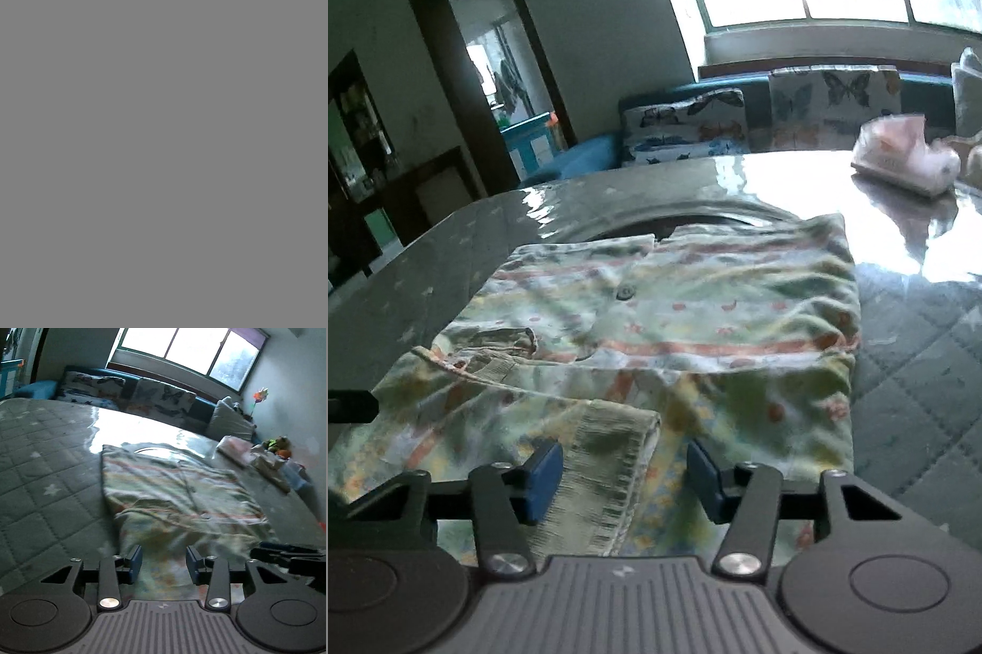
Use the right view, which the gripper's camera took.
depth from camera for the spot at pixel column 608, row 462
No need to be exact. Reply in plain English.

The distance from the camera to the spot at pixel column 608, row 462 comes out to 146mm.

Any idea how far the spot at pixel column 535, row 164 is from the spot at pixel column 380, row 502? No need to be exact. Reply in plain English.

The vector from the spot at pixel column 535, row 164 to the spot at pixel column 380, row 502 has a length of 3686mm.

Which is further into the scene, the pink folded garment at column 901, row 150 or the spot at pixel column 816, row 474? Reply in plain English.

As for the pink folded garment at column 901, row 150 and the spot at pixel column 816, row 474, the farther away is the pink folded garment at column 901, row 150.

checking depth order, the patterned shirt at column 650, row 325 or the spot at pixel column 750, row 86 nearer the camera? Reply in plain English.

The patterned shirt at column 650, row 325 and the spot at pixel column 750, row 86 differ in depth, and the closer of them is the patterned shirt at column 650, row 325.

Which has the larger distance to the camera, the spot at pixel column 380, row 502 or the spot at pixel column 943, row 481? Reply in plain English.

Seen from the camera, of the spot at pixel column 380, row 502 and the spot at pixel column 943, row 481 the further one is the spot at pixel column 943, row 481.

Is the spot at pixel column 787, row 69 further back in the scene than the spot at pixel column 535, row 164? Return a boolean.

false

